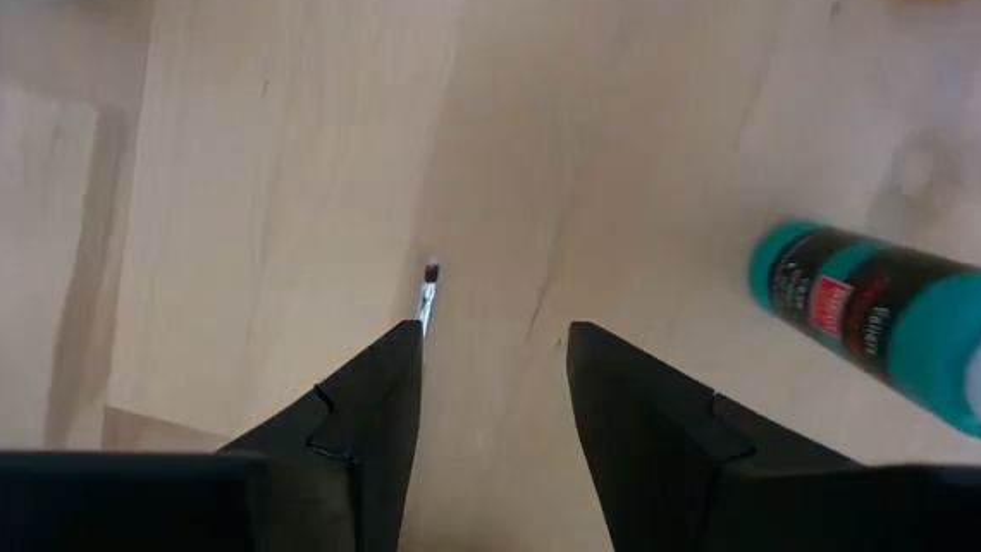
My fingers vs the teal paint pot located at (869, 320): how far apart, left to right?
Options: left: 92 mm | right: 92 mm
right: 92 mm
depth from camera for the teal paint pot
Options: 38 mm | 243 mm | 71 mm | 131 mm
131 mm
